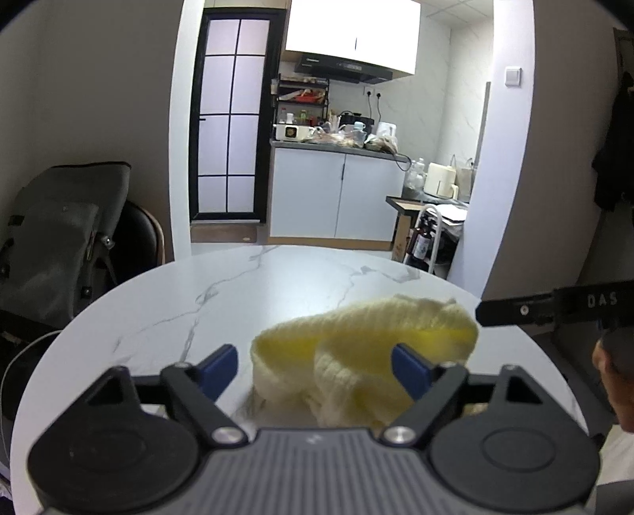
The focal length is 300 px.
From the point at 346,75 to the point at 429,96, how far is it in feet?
2.857

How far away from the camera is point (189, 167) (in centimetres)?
215.8

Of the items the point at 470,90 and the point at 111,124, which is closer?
the point at 111,124

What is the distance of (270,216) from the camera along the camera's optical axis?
2.031 metres

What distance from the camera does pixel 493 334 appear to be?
312mm

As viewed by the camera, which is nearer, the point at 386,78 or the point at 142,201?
the point at 142,201

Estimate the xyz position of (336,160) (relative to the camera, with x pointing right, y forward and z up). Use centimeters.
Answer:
(15.5, 187.7, 81.2)

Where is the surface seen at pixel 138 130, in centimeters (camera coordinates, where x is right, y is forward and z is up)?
(-44.4, 57.3, 38.0)

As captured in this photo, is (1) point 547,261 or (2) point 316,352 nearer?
(2) point 316,352

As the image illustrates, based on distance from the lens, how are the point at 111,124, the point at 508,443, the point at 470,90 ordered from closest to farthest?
the point at 508,443, the point at 111,124, the point at 470,90

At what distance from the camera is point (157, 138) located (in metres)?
0.600

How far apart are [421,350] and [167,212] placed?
0.743 m

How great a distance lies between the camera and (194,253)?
6.432ft

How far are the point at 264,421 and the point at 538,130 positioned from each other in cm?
123.3

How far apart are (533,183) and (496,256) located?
1.134ft

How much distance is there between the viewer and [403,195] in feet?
7.077

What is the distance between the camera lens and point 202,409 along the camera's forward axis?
0.231 ft

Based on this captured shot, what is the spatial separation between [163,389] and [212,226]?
2530 millimetres

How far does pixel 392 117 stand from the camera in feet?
7.203

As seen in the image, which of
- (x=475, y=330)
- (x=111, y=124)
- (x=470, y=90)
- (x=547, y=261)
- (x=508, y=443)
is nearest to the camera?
(x=508, y=443)

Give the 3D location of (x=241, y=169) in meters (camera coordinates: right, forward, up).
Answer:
(-0.610, 2.291, 0.927)

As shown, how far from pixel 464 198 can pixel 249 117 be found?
183.1 centimetres

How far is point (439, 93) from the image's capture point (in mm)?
2123
